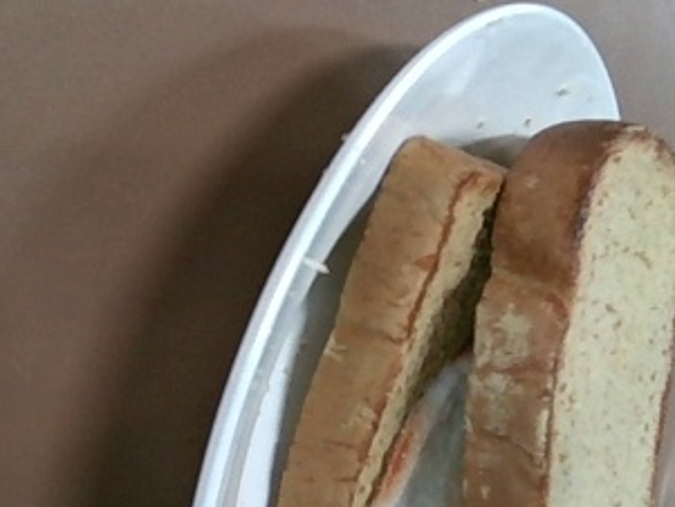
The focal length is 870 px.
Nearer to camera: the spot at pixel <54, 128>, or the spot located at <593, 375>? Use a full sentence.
Comparing the spot at pixel <54, 128> and the spot located at <593, 375>, the smaller distance from the camera belongs to the spot at pixel <54, 128>.

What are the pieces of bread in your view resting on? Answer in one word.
Plate

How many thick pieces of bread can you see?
Two pieces

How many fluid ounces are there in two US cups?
16 fluid ounces

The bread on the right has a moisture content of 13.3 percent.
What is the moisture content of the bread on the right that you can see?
Its moisture content is 13.3 percent.

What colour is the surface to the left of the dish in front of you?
The surface is brown.

